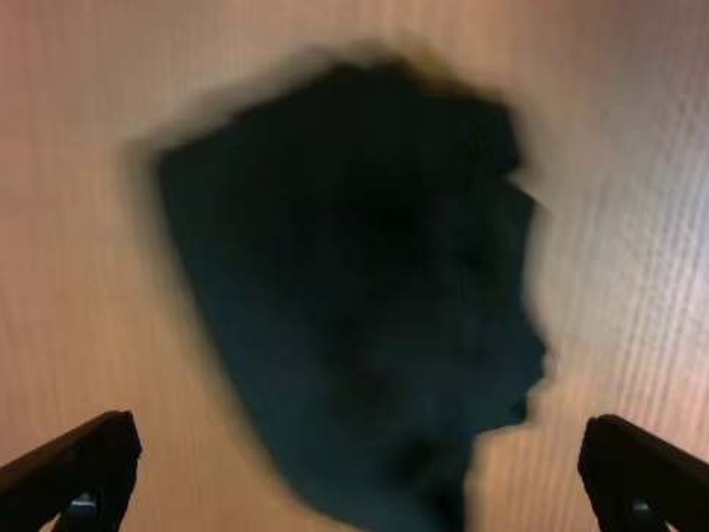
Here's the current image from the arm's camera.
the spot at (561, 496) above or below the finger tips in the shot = below
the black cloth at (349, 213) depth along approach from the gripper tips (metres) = 0.097
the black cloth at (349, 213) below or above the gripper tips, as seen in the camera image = above
